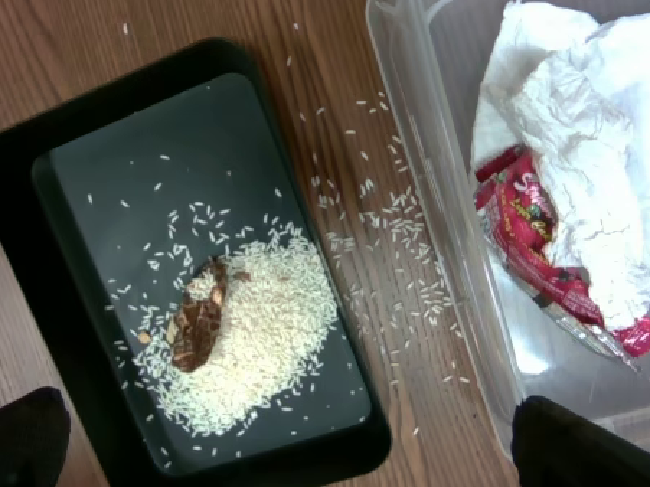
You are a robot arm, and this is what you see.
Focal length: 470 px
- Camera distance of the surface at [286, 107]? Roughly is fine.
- Depth: 29 centimetres.
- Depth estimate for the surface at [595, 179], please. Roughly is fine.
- Around 25 centimetres.
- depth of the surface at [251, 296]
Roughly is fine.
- The camera is 30 centimetres from the surface at [251, 296].
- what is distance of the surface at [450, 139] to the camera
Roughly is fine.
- About 28 centimetres.
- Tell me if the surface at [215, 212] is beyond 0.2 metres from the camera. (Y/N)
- Y
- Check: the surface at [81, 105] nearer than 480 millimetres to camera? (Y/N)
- Y
